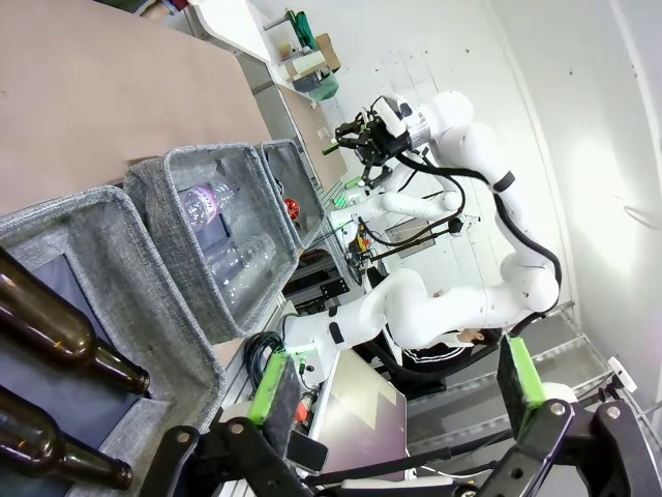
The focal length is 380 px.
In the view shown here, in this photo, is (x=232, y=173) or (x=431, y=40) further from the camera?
(x=431, y=40)

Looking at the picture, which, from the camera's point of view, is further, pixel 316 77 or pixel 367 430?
pixel 316 77

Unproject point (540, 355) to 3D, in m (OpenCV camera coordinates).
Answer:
(1.576, 0.764, 2.452)

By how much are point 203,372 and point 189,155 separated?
25.1 cm

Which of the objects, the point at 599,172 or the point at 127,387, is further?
the point at 599,172

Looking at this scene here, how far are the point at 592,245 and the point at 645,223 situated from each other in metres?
0.687

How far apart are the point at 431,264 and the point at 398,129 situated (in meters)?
2.508

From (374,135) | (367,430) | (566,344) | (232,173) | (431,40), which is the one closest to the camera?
(232,173)

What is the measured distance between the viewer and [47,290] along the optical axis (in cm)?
22.4

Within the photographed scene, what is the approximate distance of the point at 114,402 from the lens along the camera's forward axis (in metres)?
0.292

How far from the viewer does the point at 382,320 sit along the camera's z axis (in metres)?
0.923

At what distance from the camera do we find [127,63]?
0.471 m

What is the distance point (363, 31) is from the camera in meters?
2.907

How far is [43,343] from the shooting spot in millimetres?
210

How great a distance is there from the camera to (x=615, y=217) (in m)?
1.920

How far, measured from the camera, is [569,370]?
7.289ft

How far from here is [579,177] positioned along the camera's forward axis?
226.8cm

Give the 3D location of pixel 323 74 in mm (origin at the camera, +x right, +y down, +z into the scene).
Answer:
(-41, -946, 1820)

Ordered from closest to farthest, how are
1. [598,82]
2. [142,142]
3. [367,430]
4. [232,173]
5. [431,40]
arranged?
1. [142,142]
2. [232,173]
3. [367,430]
4. [598,82]
5. [431,40]

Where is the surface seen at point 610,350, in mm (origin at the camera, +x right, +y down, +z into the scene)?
(2021, 696, 2112)

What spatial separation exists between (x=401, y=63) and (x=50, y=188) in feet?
10.522

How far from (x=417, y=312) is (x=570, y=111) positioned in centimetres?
232.5

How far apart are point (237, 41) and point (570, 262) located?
286.1cm
